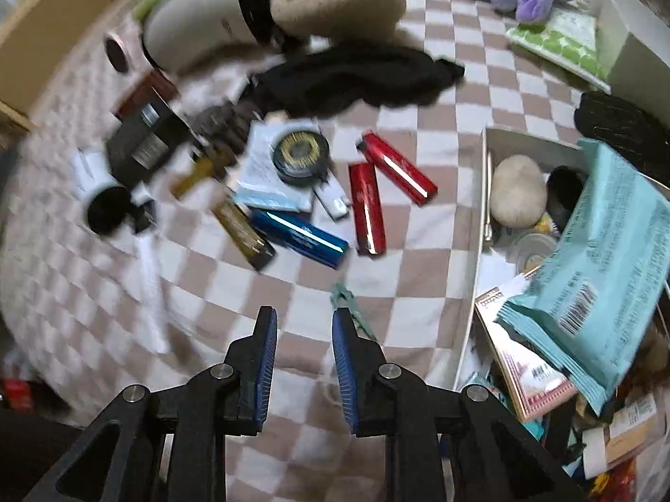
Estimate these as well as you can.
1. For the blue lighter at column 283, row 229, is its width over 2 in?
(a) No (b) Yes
a
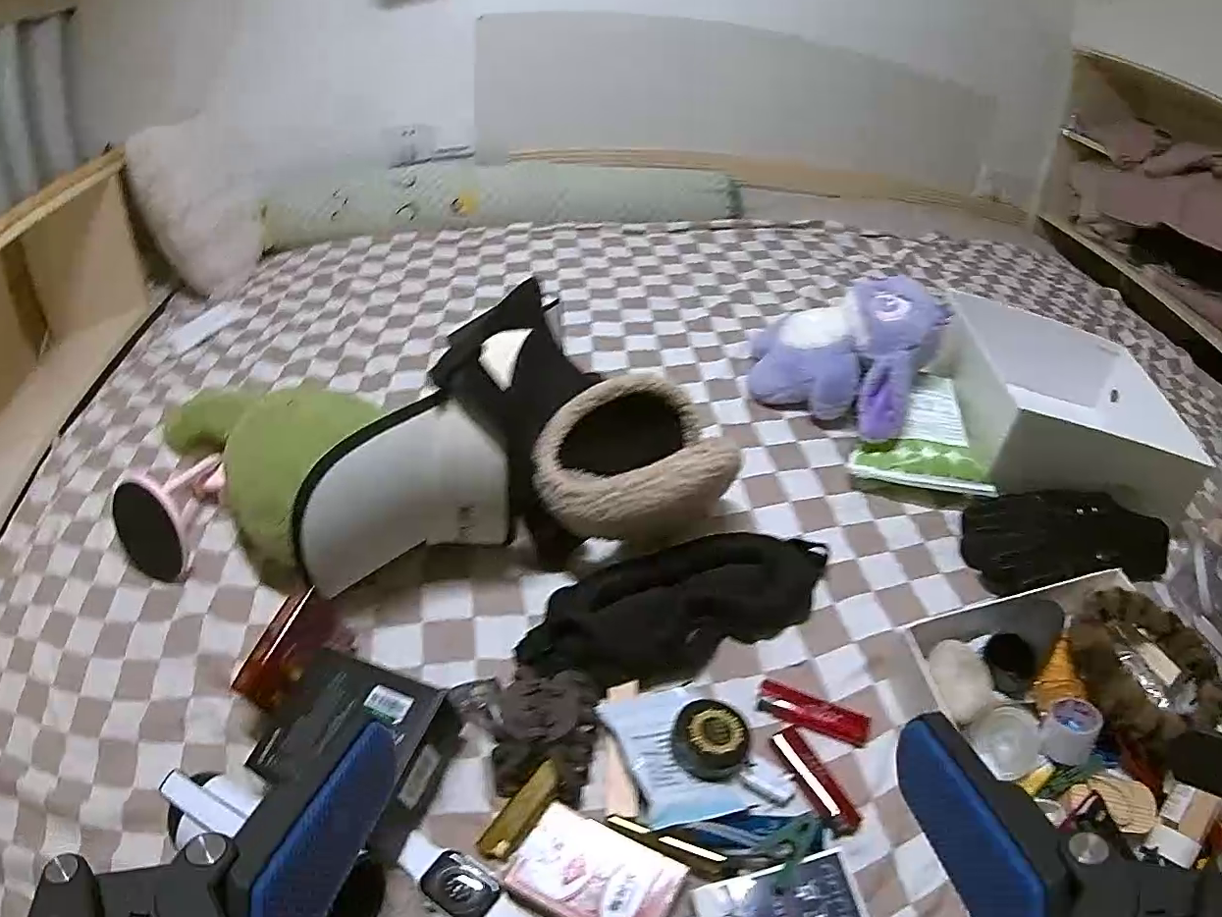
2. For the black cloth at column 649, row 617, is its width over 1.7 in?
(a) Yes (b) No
a
